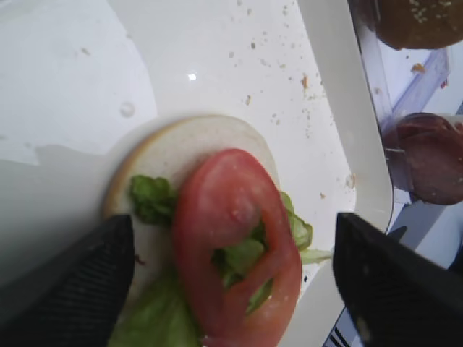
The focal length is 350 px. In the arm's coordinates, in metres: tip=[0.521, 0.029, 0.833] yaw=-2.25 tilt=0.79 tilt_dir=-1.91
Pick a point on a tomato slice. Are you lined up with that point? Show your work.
Tomato slice: pixel (224, 199)
Spot straight below the gripper: (221, 233)
Gap right in the image ~ 0.005 m
Gap up in the image ~ 0.011 m
Image right, in the arm's axes = (cos(yaw), sin(yaw)) = (cos(-2.25), sin(-2.25)) = (-0.628, -0.778)
Image up, in the arm's axes = (-sin(yaw), cos(yaw)) = (0.778, -0.628)
Move = gap right * image right + gap up * image up = 0.005 * (-0.628, -0.778) + 0.011 * (0.778, -0.628) = (0.005, -0.011) m
Goal = tip + move = (0.521, 0.029) + (0.005, -0.011) = (0.526, 0.018) m
Length of the move = sqrt(0.005**2 + (-0.011)**2) = 0.012 m
Lined up (within 0.02 m)? 0.012 < 0.02, so yes
